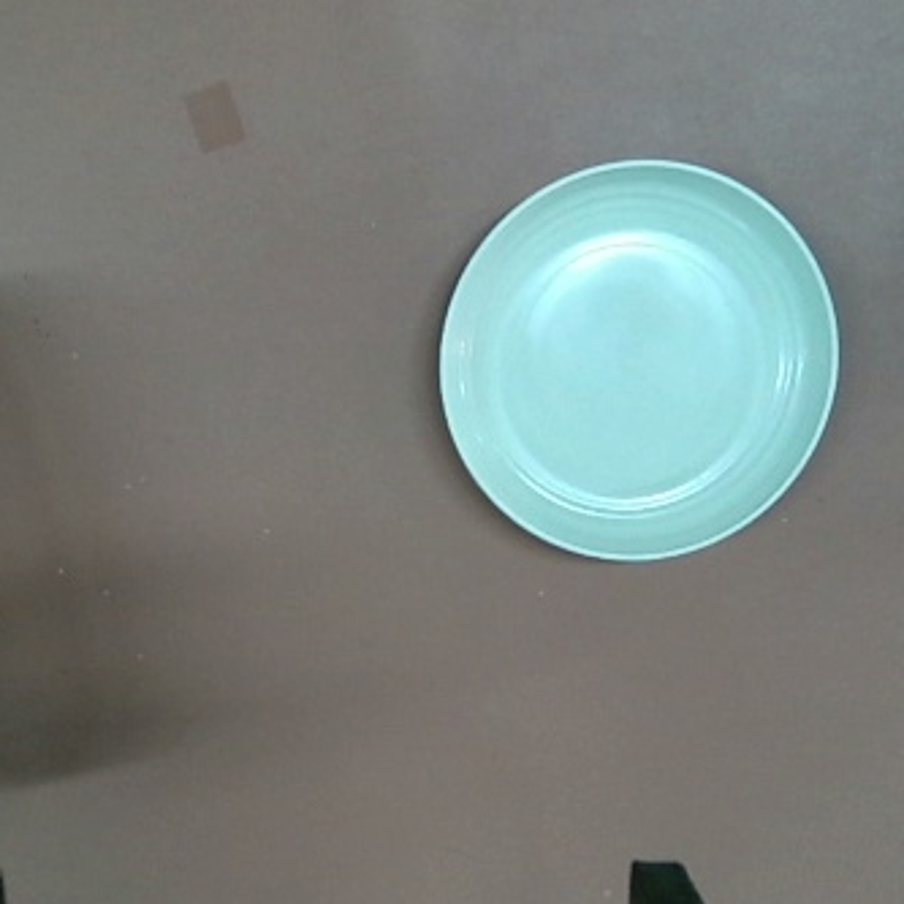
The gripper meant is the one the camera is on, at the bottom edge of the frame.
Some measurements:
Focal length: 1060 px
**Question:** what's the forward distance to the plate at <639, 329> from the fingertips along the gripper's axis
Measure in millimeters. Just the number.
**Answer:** 388

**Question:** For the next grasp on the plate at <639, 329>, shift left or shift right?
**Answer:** right

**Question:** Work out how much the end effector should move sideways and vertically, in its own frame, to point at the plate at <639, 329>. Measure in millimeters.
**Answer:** right by 137 / up by 112

